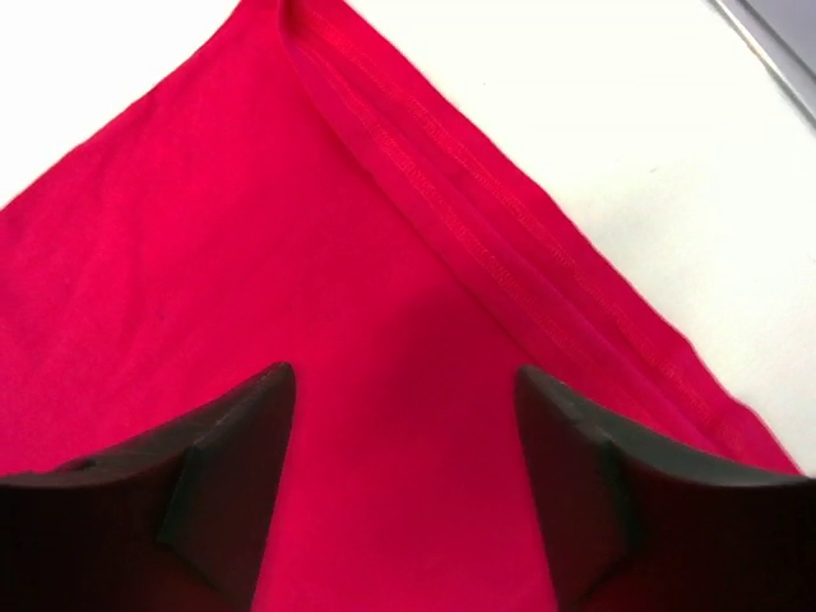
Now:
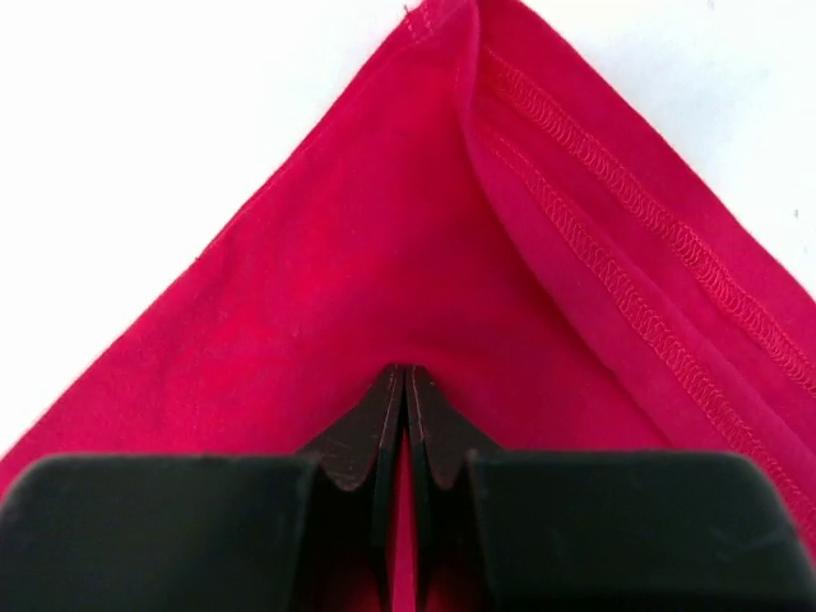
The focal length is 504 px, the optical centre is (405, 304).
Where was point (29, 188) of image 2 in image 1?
[52, 47]
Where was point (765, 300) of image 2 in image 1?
[464, 121]
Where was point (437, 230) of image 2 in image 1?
[279, 77]
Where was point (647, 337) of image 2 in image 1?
[394, 136]
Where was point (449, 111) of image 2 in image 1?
[289, 18]
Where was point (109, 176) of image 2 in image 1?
[98, 44]
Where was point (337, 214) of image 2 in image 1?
[224, 67]
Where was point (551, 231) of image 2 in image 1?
[341, 78]
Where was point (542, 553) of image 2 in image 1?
on the gripper
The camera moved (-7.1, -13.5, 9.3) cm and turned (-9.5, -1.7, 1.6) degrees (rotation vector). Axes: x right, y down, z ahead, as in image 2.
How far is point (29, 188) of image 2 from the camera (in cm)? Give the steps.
Same point in image 1: (52, 47)
Lens distortion: small
Without the rotation = (52, 47) rotated by (9.5, 1.7, -1.6) degrees = (30, -51)
Shift in y = -51 − 188 = -239 px
Pixels from centre = -51 − 304 = -355 px
Depth = (focal length × move down − pixels from centre × move ahead) / shift = (504 × (-13.5) − (-355) × 9.3) / (-239) = (-6804 − (-3301.5)) / (-239) = -3502.5 / (-239) = 14.7 cm
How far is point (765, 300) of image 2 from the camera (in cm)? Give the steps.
Same point in image 1: (464, 121)
Lens distortion: small
Without the rotation = (464, 121) rotated by (9.5, 1.7, -1.6) degrees = (478, 16)
Shift in x = 478 − 765 = -287 px
Pixels from centre = 478 − 405 = 73 px
Depth = (focal length × move right − pixels from centre × move ahead) / shift = (504 × (-7.1) − 73 × 9.3) / (-287) = (-3578.4 − 678.9) / (-287) = -4257.3 / (-287) = 14.8 cm
